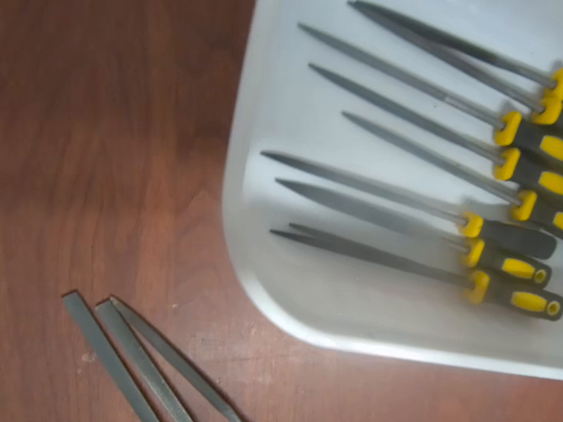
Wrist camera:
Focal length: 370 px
From the camera, how far is the point at (71, 230)?
A) 8.5 cm B) 17.9 cm
B
Please tell me the depth of the point at (209, 403) as seen from the camera.
A) 20.1 cm B) 10.2 cm
A
For this image, determine the depth of the point at (19, 31).
A) 16.7 cm B) 28.7 cm C) 49.5 cm
A
The point at (37, 67) vs the point at (539, 265), which is nearer the lens?
A) the point at (539, 265) B) the point at (37, 67)
B
